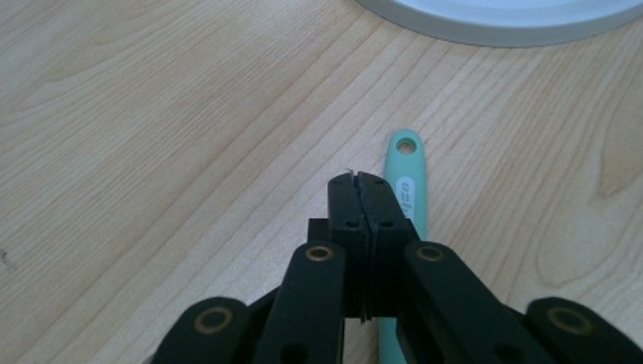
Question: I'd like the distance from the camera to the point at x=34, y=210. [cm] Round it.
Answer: It's about 15 centimetres away.

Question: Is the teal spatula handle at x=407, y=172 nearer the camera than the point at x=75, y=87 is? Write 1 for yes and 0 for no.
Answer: 1

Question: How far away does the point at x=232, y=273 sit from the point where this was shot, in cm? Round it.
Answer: Estimated at 13 centimetres.

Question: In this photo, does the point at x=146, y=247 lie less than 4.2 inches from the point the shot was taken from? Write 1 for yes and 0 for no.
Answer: 0

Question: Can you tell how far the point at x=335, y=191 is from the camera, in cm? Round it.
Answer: 10 centimetres or so.

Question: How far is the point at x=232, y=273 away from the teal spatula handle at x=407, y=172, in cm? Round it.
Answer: Somewhere around 8 centimetres.

